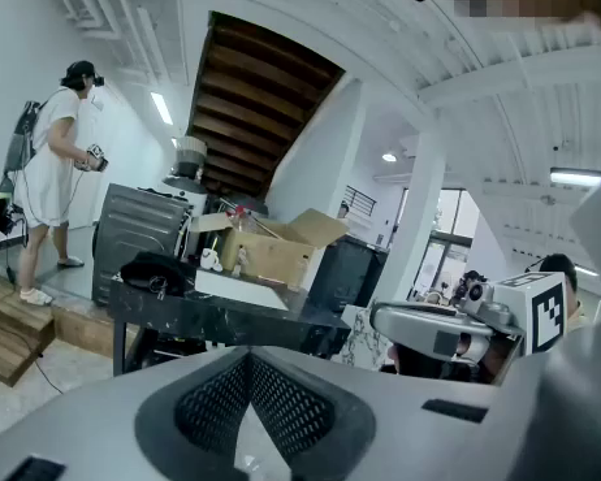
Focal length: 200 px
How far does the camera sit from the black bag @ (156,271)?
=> Around 52.0 cm.
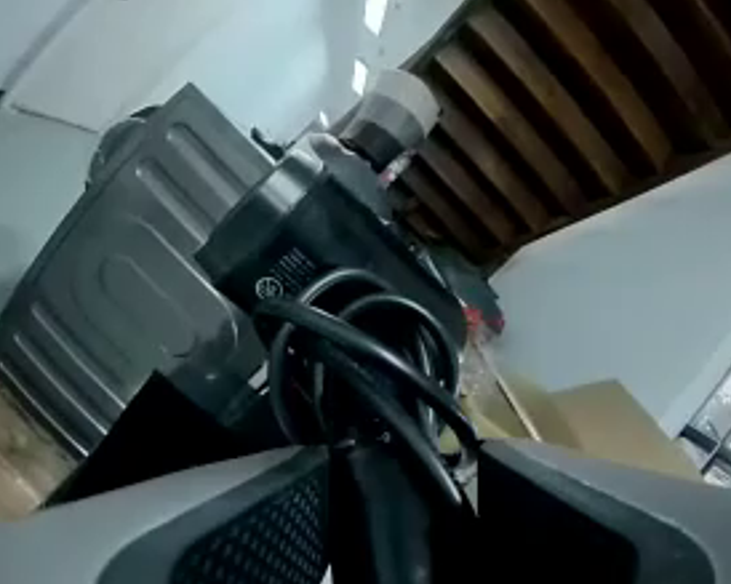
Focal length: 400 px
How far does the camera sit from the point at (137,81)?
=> Around 233.4 cm.
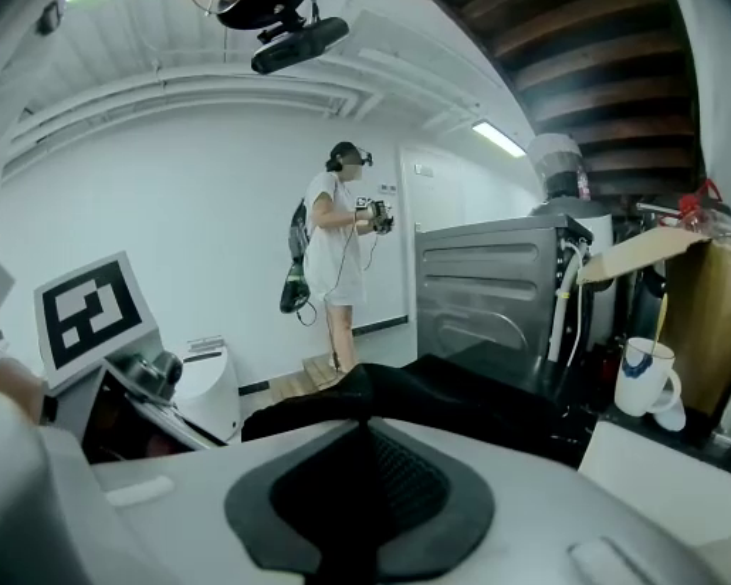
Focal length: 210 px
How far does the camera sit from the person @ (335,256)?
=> Around 126.3 cm.
